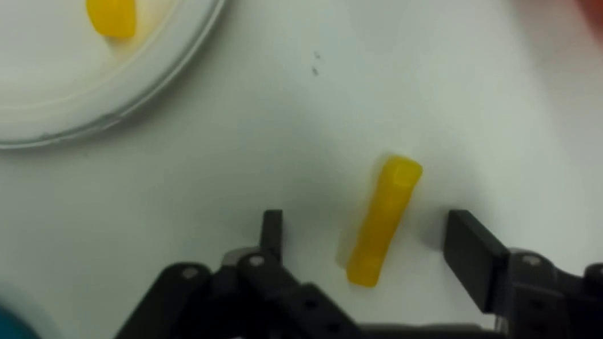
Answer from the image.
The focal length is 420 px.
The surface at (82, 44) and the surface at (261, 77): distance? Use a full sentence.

Measured in 3D, the distance from the surface at (82, 44) to the surface at (261, 77) is 65 millimetres.

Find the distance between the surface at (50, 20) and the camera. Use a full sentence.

The camera sees the surface at (50, 20) at a depth of 145 millimetres.

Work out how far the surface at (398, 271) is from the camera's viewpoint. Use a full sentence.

In camera coordinates, the surface at (398, 271) has a depth of 176 millimetres.

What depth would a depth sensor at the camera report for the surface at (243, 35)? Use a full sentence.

The surface at (243, 35) has a depth from the camera of 152 millimetres.

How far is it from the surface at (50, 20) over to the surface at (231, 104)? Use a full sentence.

The direct distance between the surface at (50, 20) and the surface at (231, 104) works out to 69 millimetres.

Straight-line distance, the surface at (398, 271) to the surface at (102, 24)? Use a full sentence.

The segment joining the surface at (398, 271) and the surface at (102, 24) has a length of 146 millimetres.

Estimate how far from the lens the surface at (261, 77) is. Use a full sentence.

Relative to the camera, the surface at (261, 77) sits at a depth of 156 millimetres.

